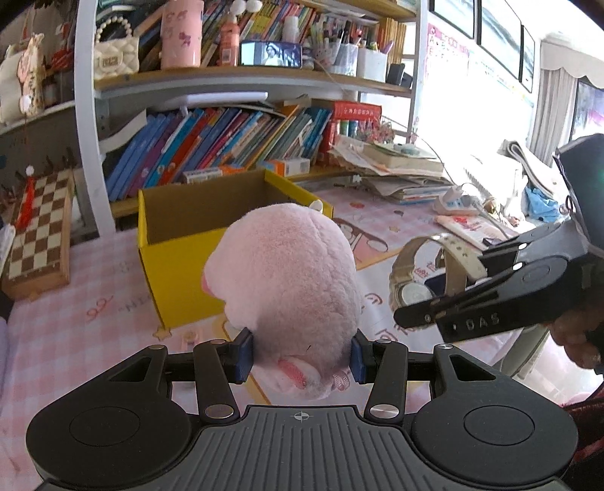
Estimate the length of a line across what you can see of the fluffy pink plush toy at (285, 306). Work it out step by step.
Physical span ~ 5.6 cm
Edge pixels: (248, 328), (355, 266)
Apparent span = sqrt((355 - 248)**2 + (328 - 266)**2) = 124 px
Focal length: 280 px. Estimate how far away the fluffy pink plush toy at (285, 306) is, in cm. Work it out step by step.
Distance = focal length * physical span / apparent span = 280 * 5.6 / 124 = 12.6 cm
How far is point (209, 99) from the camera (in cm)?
46.5
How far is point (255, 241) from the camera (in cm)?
12.2
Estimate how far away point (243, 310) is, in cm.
12.2
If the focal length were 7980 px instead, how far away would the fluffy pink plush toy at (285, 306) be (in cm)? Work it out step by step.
Distance = focal length * physical span / apparent span = 7980 * 5.6 / 124 = 360.4 cm
